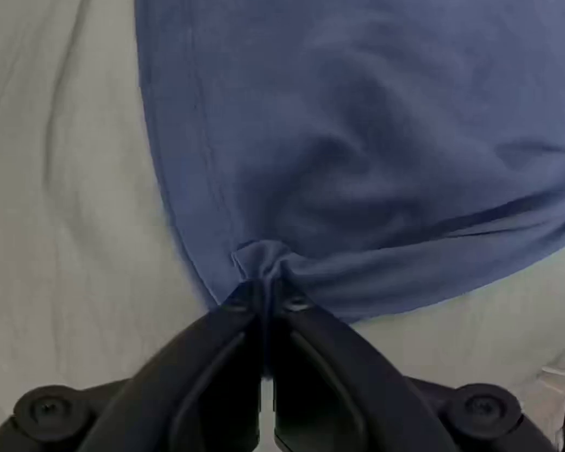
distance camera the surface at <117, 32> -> around 0.094 metres
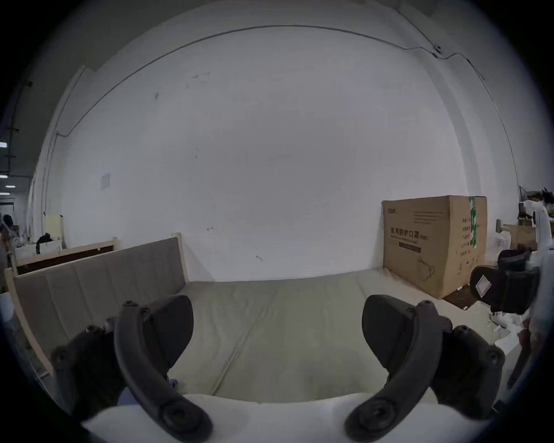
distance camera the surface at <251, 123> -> around 1.032 metres
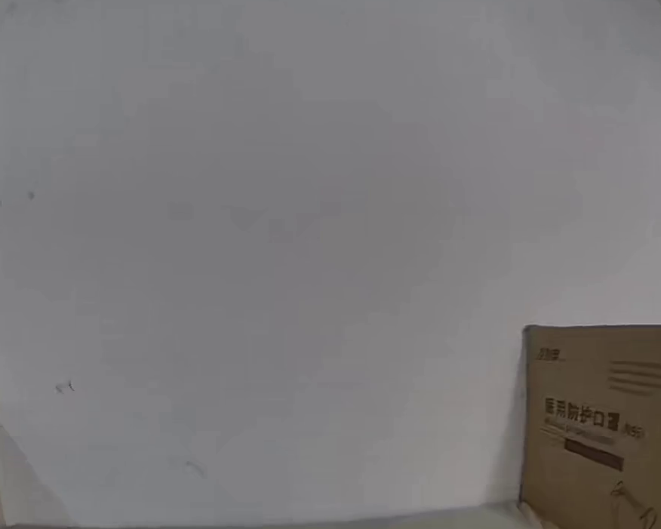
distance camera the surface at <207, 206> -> around 1.054 metres
